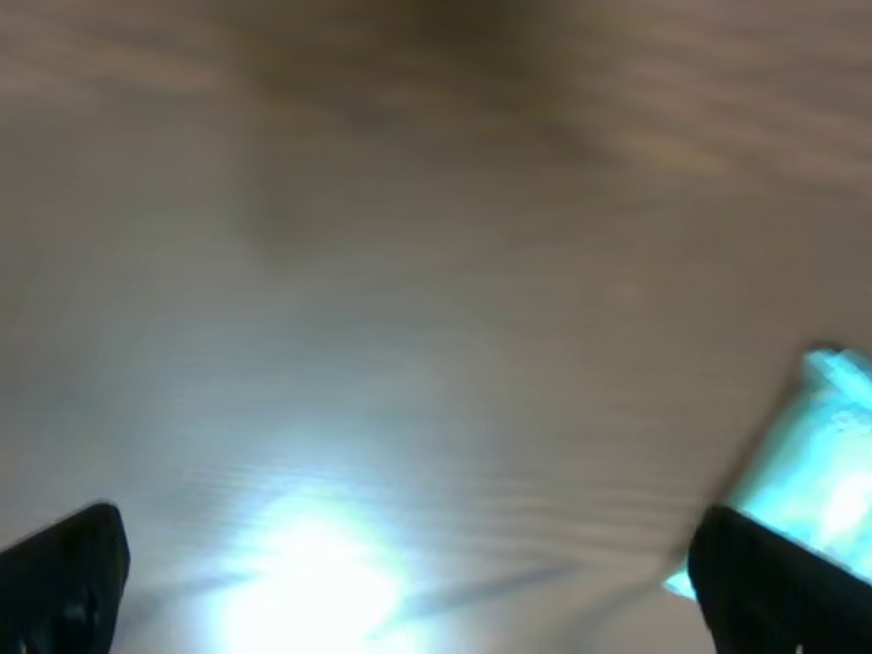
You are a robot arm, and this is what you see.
Quick check: fingertips to the teal packet @ (865, 465), along the approach axis, how far?
A: 14.4 centimeters
B: 31.5 centimeters
C: 6.6 centimeters
=> A
The teal packet @ (865, 465) on the left side of the tool?
A: No
B: Yes
=> A
